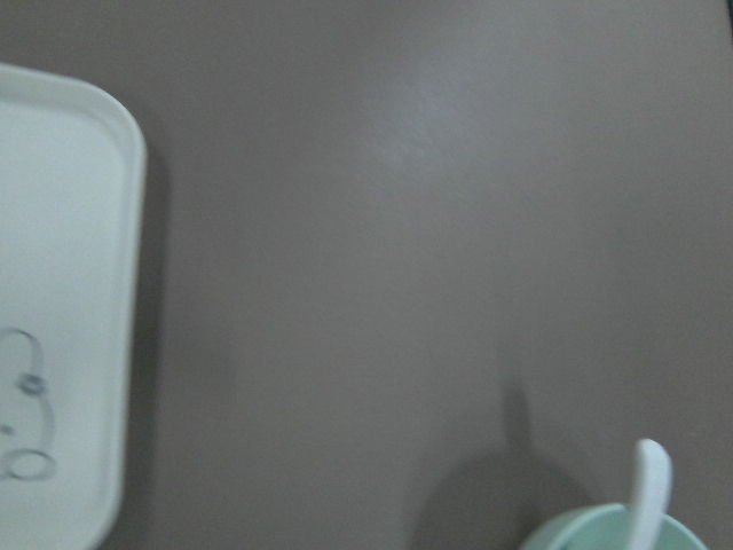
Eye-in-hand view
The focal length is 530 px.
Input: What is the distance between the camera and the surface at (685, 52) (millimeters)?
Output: around 466 millimetres
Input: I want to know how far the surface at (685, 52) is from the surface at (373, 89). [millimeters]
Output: around 313 millimetres
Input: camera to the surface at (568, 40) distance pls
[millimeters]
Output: around 416 millimetres
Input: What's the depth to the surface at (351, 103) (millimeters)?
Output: around 331 millimetres
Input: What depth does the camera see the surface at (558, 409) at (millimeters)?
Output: around 328 millimetres
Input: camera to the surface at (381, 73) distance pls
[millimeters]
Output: around 345 millimetres
